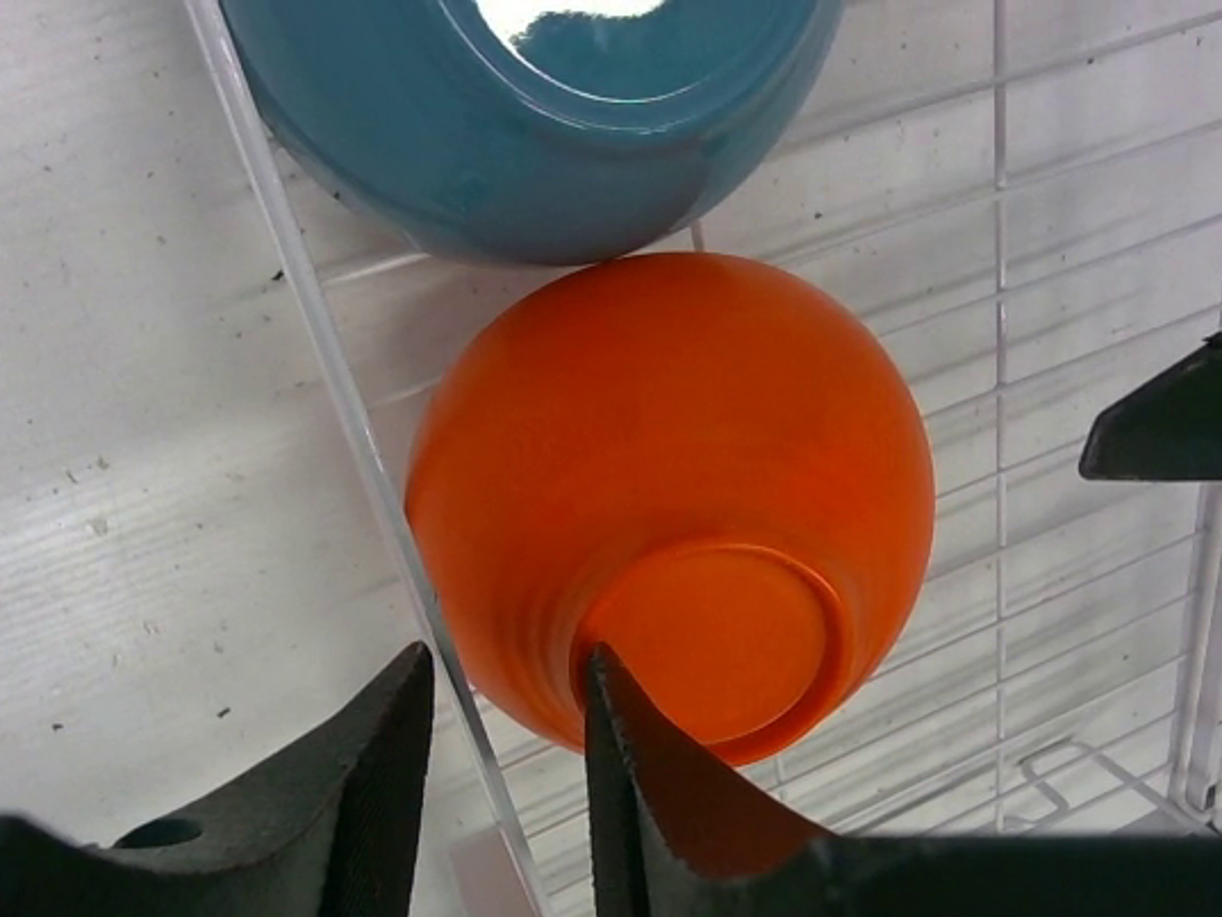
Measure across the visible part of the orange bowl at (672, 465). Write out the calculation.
Real size ≈ 9.9 cm
Opposite edges: (411, 478), (932, 530)
Apparent size = sqrt((932 - 411)^2 + (530 - 478)^2) = 524 px
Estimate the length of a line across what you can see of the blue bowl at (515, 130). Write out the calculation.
Real size ≈ 8.3 cm
Opposite edges: (276, 133), (779, 133)
Apparent size = 779 - 276 = 503 px
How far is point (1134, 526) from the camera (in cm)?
35.1
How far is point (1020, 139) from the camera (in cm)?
26.4
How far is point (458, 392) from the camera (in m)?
0.17
